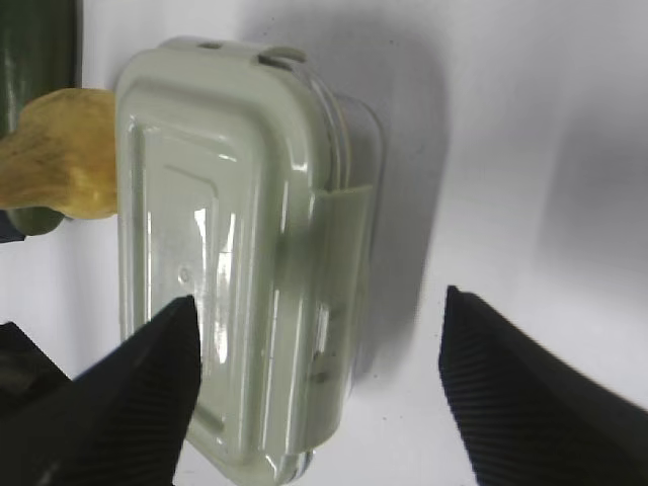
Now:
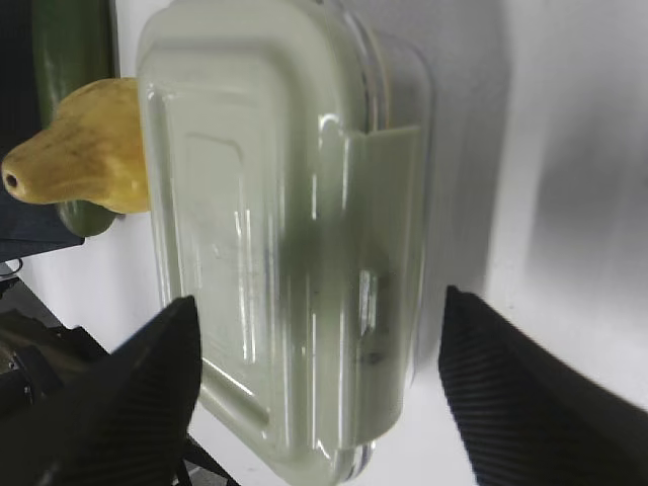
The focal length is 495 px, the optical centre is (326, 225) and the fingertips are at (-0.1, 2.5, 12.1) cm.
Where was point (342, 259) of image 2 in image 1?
[301, 292]
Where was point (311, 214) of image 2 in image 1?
[277, 253]
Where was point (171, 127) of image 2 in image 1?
[149, 156]
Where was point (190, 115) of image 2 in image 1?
[170, 151]
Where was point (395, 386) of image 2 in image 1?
[336, 402]
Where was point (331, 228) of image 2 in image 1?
[295, 266]
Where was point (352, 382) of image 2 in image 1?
[302, 397]
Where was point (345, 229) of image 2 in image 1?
[307, 268]
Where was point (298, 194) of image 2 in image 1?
[267, 235]
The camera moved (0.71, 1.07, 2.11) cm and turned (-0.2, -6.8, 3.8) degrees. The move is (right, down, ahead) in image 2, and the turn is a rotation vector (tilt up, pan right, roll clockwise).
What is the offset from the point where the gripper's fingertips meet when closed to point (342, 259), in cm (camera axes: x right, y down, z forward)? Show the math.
Same point in image 1: (301, 292)
Lens distortion: small
With the camera's turn undone = (301, 292) rotated by (0.2, 6.8, -3.8) degrees = (364, 290)
Shift in y = 290 - 259 = 31 px
Pixels from centre = 290 - 225 = 65 px
Depth = (focal length * move down - pixels from centre * move ahead) / shift = (495 * 1.07 - 65 * 2.11) / 31 = (529.65 - 137.15) / 31 = 392.5 / 31 = 12.7 cm
Right of the camera = (x - centre x) * depth / focal length = (342 - 326) * 12.7 / 495 = 0.4 cm
Down from the camera = (y - centre y) * depth / focal length = (259 - 225) * 12.7 / 495 = 0.9 cm
Offset = (right, down, depth) - fingertips = (0.4, 0.9, 12.7) - (-0.1, 2.5, 12.1) = (0.5, -1.6, 0.6) cm
If I closed now, would that point be between the fingertips? maybe
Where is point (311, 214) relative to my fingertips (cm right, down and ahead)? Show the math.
Same point in image 1: (277, 253)
Lens distortion: small
With the camera's turn undone = (277, 253) rotated by (0.2, 6.8, -3.8) degrees = (338, 252)
Shift in y = 252 - 214 = 38 px
Pixels from centre = 252 - 225 = 27 px
Depth = (focal length * move down - pixels from centre * move ahead) / shift = (495 * 1.07 - 27 * 2.11) / 38 = (529.65 - 56.97) / 38 = 472.68 / 38 = 12.4 cm
Right of the camera = (x - centre x) * depth / focal length = (311 - 326) * 12.4 / 495 = -0.4 cm
Down from the camera = (y - centre y) * depth / focal length = (214 - 225) * 12.4 / 495 = -0.3 cm
Offset = (right, down, depth) - fingertips = (-0.4, -0.3, 12.4) - (-0.1, 2.5, 12.1) = (-0.3, -2.8, 0.3) cm
If I closed now, would that point be between the fingertips? no
